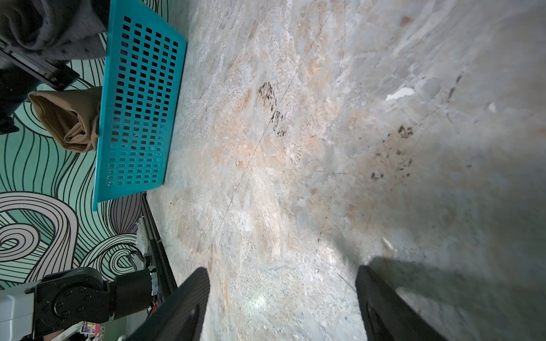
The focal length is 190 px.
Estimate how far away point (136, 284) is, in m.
0.332
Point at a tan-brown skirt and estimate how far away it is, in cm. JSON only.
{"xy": [70, 121], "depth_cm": 30.6}
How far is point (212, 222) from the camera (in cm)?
22.5
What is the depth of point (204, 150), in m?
0.254
